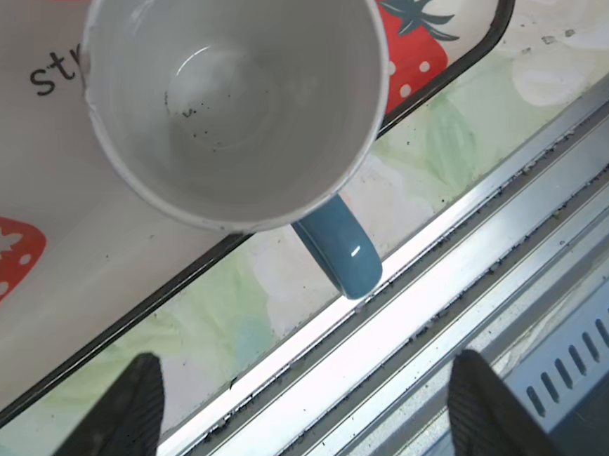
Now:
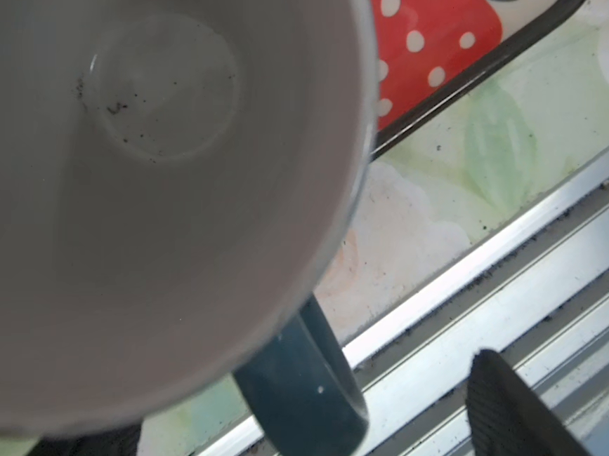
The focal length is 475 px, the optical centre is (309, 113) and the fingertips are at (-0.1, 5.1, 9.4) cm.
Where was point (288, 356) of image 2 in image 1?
[332, 225]
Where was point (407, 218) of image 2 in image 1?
[389, 194]
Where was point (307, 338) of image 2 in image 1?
[344, 214]
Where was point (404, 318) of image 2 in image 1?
[388, 272]
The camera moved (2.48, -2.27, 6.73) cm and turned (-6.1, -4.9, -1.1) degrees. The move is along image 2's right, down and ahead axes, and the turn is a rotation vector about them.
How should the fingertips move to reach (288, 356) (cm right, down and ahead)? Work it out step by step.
Same point in image 1: (332, 225)
Lens distortion: small
Corrected for the turn = (332, 225) rotated by (6.1, 4.9, 1.1) degrees = (371, 174)
Shift in y = 174 - 356 = -182 px
Pixels from centre = 174 - 113 = 61 px
Depth = (focal length * move down - pixels from centre * move ahead) / shift = (475 * (-2.27) - 61 * 6.73) / (-182) = (-1078.25 - 410.53) / (-182) = -1488.78 / (-182) = 8.2 cm
Right of the camera: about -0.4 cm
Down from the camera: about 3.9 cm
From the fingertips = (right, down, depth) - fingertips = (-0.4, 3.9, 8.2) - (-0.1, 5.1, 9.4) = (-0.3, -1.2, -1.2) cm
Would the fingertips close on that exact spot? maybe
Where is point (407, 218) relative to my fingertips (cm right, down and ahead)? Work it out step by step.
Same point in image 1: (389, 194)
Lens distortion: small
Corrected for the turn = (389, 194) rotated by (6.1, 4.9, 1.1) degrees = (429, 146)
Shift in y = 146 - 218 = -72 px
Pixels from centre = 146 - 113 = 33 px
Depth = (focal length * move down - pixels from centre * move ahead) / shift = (475 * (-2.27) - 33 * 6.73) / (-72) = (-1078.25 - 222.09) / (-72) = -1300.34 / (-72) = 18.1 cm
Right of the camera: about 3.8 cm
Down from the camera: about 3.8 cm
From the fingertips = (right, down, depth) - fingertips = (3.8, 3.8, 18.1) - (-0.1, 5.1, 9.4) = (3.9, -1.3, 8.7) cm
Would the fingertips close on that exact spot? no
